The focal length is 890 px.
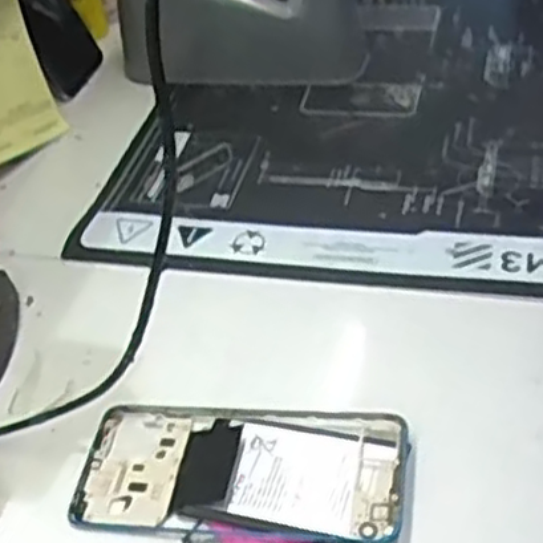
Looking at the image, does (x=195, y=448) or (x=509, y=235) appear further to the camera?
(x=509, y=235)

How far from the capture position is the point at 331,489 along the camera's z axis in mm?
429

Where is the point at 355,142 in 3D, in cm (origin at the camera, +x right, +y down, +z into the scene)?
(6.2, -9.6, 66.9)

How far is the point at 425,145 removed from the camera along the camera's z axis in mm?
659

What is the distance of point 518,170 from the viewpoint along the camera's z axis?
2.055 feet

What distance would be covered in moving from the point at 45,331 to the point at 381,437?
225mm

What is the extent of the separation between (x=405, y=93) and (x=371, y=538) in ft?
1.381

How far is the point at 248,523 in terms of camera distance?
421 millimetres

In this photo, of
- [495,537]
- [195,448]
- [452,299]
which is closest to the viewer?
[495,537]

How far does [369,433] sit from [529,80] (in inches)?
15.39

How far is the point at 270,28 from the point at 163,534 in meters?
0.461

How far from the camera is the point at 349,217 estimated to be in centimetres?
59.8

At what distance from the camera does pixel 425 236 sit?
1.877 ft

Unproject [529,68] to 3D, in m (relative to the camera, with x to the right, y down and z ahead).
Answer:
(0.211, -0.167, 0.737)

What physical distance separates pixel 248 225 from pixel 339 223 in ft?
0.202

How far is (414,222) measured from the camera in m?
0.585

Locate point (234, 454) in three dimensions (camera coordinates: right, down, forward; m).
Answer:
(-0.019, 0.094, 0.454)

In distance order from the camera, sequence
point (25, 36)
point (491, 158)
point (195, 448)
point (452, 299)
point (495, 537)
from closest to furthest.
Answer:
1. point (495, 537)
2. point (195, 448)
3. point (452, 299)
4. point (491, 158)
5. point (25, 36)

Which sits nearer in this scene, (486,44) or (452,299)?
(452,299)

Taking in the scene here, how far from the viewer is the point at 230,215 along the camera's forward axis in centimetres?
61.8

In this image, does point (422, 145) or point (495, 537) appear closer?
point (495, 537)

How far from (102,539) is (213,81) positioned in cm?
45.6

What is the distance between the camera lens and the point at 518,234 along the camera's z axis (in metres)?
0.564
